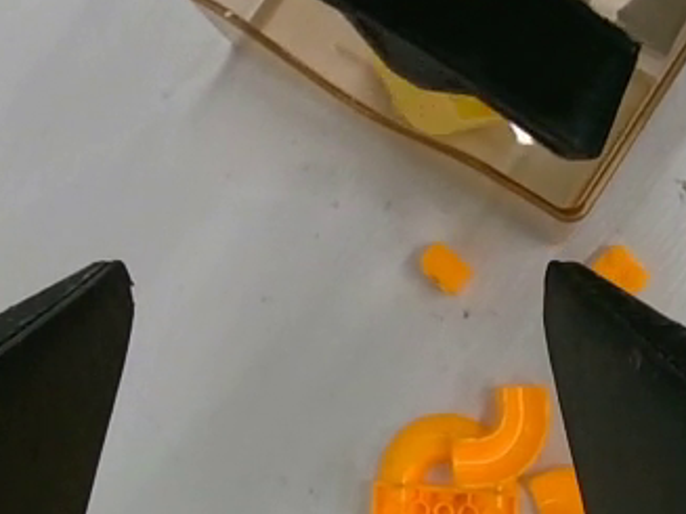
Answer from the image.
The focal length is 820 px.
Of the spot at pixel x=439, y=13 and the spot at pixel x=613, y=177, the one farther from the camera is the spot at pixel x=613, y=177.
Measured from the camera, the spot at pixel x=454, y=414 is 29 centimeters away.
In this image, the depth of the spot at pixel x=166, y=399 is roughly 31 centimeters.
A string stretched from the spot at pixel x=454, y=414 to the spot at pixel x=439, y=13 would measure 19 centimeters.
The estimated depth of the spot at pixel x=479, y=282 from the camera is 29 centimeters.
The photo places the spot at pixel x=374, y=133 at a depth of 31 centimeters.
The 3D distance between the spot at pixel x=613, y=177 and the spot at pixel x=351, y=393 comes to 12 centimeters.
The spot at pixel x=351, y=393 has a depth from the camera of 29 centimeters.
